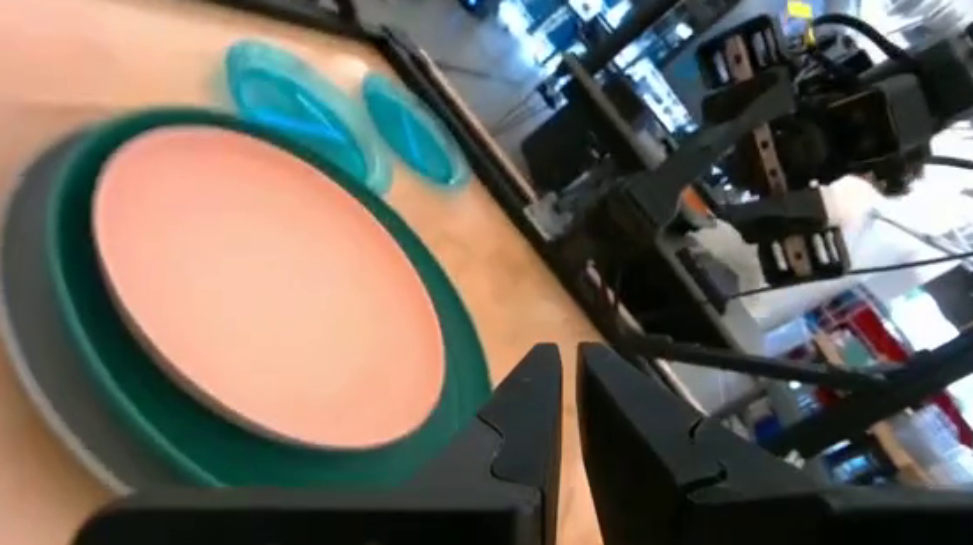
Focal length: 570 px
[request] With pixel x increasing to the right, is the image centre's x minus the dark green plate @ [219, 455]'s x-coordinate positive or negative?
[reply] Positive.
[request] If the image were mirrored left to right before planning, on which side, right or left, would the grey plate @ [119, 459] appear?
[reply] Right.
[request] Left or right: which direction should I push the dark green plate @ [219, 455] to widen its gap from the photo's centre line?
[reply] Left.
